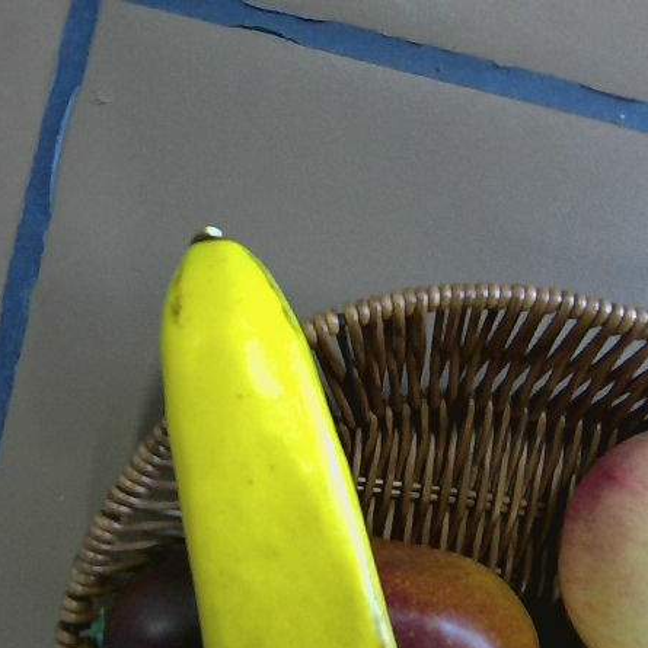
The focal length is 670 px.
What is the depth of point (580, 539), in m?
0.183
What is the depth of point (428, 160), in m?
0.220
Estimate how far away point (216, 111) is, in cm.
21.7
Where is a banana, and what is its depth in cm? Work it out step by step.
Position in the image: (293, 612)
Edge pixels: (180, 491), (342, 455)
Apparent span = sqrt((342 - 180)**2 + (491 - 455)**2) = 166 px
True span ~ 3.4 cm
Depth = focal length * true span / apparent span = 670 * 3.4 / 166 = 13.7 cm
